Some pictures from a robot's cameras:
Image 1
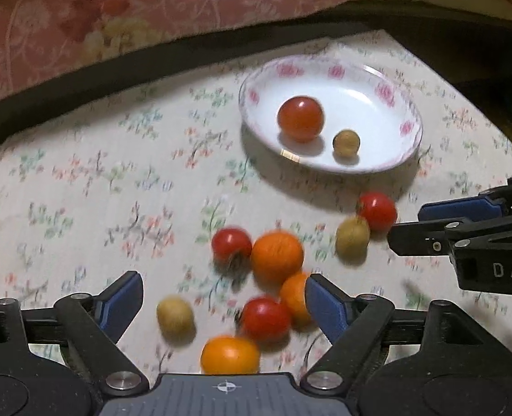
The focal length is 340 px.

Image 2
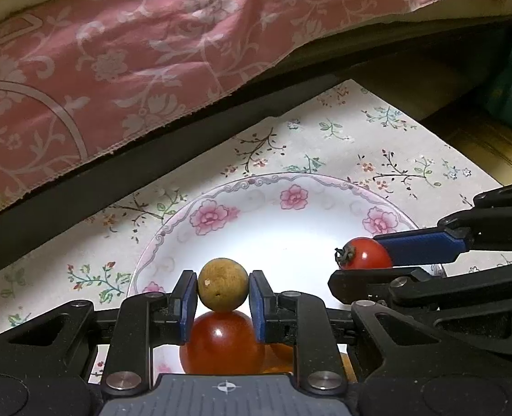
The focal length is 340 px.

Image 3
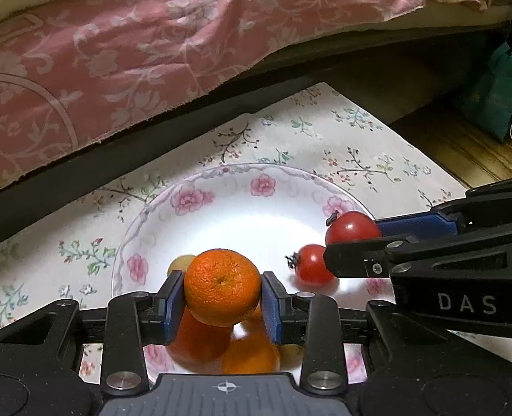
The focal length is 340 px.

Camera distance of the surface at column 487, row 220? Depth: 13.5 cm.
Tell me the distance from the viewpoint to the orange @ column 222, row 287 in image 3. It's 12.8 cm away.
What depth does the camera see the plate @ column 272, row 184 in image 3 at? I'd say 25.6 cm.
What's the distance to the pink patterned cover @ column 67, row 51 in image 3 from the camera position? It's roughly 19.4 cm from the lens.
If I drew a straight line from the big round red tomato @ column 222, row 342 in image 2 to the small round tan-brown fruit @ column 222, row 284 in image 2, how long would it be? That's roughly 2.8 cm.
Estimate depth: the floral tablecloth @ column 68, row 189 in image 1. 27.2 cm from the camera.
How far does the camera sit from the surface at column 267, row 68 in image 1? Close to 34.2 cm.
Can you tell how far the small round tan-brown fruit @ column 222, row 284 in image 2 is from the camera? The camera is 14.3 cm from the small round tan-brown fruit @ column 222, row 284 in image 2.
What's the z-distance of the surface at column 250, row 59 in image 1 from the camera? Looks like 39.4 cm.
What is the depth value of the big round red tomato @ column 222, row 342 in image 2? The big round red tomato @ column 222, row 342 in image 2 sits about 14.4 cm away.
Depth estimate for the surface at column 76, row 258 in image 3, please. Roughly 23.1 cm from the viewpoint.
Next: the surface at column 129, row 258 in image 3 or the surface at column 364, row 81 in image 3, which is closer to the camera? Going with the surface at column 129, row 258 in image 3.
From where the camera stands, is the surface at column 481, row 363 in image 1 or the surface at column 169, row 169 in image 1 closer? The surface at column 481, row 363 in image 1 is closer to the camera.
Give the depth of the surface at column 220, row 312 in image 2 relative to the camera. Its depth is about 14.9 cm.
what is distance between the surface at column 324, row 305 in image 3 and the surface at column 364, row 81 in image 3 Just about 41.0 cm.
